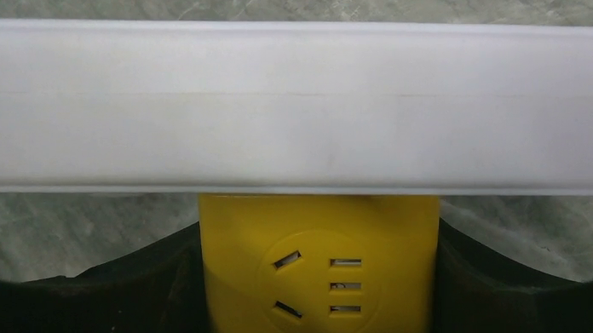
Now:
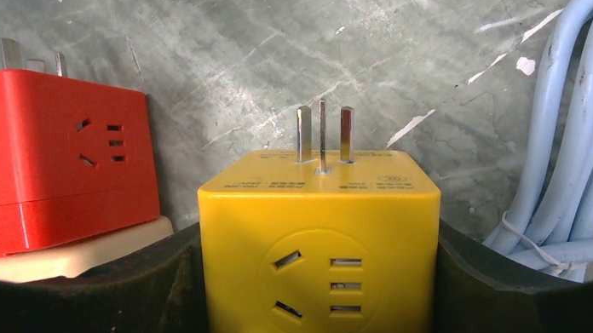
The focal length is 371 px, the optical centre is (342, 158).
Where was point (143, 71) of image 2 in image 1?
out of view
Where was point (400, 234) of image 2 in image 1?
moved
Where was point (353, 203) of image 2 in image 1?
moved
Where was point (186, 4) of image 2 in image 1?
hidden
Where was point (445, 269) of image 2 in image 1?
on the gripper
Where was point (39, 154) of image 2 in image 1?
out of view
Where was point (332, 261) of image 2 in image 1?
moved
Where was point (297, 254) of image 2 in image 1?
moved
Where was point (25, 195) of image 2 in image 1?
out of view
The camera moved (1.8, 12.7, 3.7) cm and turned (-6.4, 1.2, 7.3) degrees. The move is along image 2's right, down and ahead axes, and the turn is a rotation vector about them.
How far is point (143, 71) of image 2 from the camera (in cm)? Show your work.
Same point in image 1: out of view, so can't triangulate
Estimated depth ~ 17.1 cm
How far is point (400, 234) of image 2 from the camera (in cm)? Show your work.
Same point in image 1: it moved, so can't triangulate
Estimated depth ~ 8.5 cm
